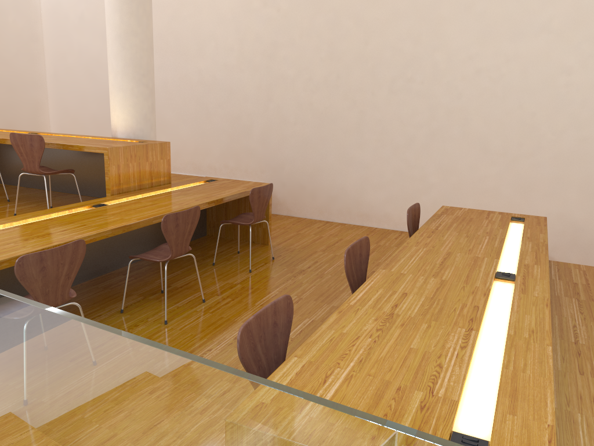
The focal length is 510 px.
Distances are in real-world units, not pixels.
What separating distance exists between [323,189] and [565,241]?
261 cm

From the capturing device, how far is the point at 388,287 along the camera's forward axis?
7.42ft

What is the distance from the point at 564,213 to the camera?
5.04 meters

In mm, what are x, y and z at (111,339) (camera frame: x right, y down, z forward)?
(-502, 314, 1388)

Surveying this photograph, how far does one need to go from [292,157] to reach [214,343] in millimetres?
3520

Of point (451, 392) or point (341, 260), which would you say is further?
point (341, 260)

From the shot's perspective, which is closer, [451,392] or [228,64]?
[451,392]

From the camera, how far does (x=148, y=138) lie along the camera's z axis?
5041 mm

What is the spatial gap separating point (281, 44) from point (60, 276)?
4.29m

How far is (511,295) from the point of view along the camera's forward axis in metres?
2.27

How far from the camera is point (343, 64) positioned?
567 cm

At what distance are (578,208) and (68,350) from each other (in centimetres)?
488

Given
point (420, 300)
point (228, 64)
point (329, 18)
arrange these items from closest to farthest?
point (420, 300), point (329, 18), point (228, 64)

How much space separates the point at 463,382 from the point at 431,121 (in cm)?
428

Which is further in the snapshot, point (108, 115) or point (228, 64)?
point (108, 115)

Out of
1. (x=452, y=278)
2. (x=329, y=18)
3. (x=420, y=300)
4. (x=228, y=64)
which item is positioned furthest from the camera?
(x=228, y=64)

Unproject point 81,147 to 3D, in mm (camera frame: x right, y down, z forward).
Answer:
(-1734, -604, 4138)

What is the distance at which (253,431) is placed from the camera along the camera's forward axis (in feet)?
3.92

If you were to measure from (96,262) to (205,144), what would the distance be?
118 inches

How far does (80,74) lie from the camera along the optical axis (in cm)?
730

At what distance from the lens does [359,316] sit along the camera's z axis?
1.95 meters

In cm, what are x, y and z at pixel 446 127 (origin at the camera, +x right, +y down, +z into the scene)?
(156, -99, 534)

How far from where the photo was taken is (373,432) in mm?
1034
